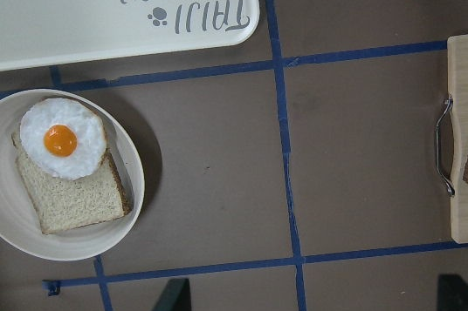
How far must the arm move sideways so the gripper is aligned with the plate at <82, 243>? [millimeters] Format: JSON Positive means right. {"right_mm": -246}
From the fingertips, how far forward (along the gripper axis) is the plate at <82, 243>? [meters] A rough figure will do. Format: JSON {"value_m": 0.30}
